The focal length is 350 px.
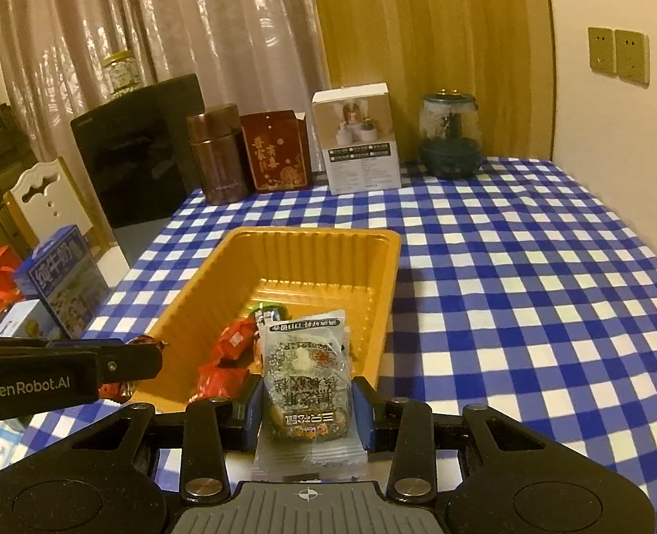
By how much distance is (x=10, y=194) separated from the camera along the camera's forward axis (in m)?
0.910

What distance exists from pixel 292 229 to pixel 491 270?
25.4 centimetres

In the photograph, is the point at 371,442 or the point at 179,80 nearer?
the point at 371,442

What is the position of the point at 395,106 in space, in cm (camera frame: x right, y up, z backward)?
(14.3, 33.8, -68.8)

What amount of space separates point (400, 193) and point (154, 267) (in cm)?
44.4

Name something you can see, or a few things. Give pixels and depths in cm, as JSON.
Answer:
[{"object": "blue milk carton", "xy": [64, 279], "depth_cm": 75.8}, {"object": "round dark snack", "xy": [306, 379], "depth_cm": 13.6}, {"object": "orange plastic tray", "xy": [299, 251], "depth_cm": 43.6}]

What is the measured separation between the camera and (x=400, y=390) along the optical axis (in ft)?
0.969

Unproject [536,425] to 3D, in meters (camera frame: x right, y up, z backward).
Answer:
(0.177, -0.126, -0.238)

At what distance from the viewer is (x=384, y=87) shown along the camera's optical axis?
578mm

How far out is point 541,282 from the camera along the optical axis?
0.383 metres

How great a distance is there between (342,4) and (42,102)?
188.9cm

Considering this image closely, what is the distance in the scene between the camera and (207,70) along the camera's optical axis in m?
1.391

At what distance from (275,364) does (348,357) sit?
1.20 inches

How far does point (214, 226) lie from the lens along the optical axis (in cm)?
62.2

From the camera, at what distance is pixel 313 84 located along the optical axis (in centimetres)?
142.6

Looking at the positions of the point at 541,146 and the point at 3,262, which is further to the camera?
the point at 3,262

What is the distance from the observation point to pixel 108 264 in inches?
46.51

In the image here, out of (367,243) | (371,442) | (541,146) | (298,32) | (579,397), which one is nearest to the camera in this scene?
(371,442)
